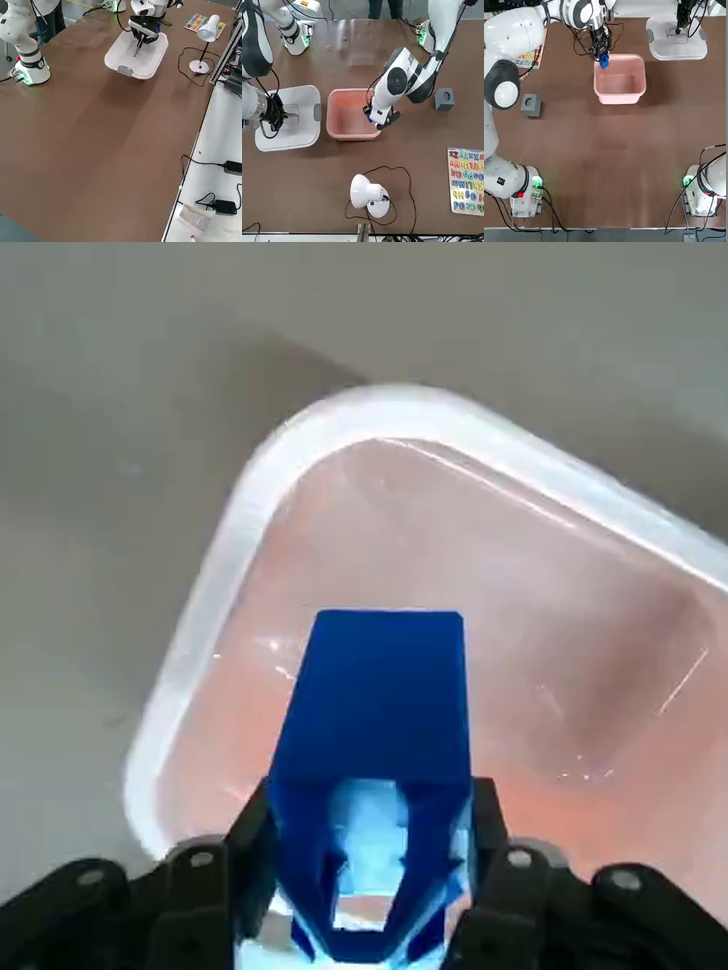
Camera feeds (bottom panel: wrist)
How far from the camera would you say the spot at (414,838) is? Answer in a sentence.
=> It's 12.1 cm away.
What is the true 3D distance from the blue toy at (378,714) to the spot at (65,504)? Tell me briefly.
=> Around 27.4 cm, point to point.
Distance to the spot at (564,549) exceeds distance to the spot at (481,277) by how much? Tell me briefly.
=> About 4.6 cm further away.
I'm trying to tell which is farther from the camera, the spot at (549,278) or the blue toy at (378,714). Tell me briefly.
=> The spot at (549,278).
Find the distance between the spot at (65,504) and the camera. Tell me briefly.
=> Close to 34.1 cm.
How far from the camera would you say the spot at (164,488) is? Answer in a sentence.
=> The depth is 33.5 cm.
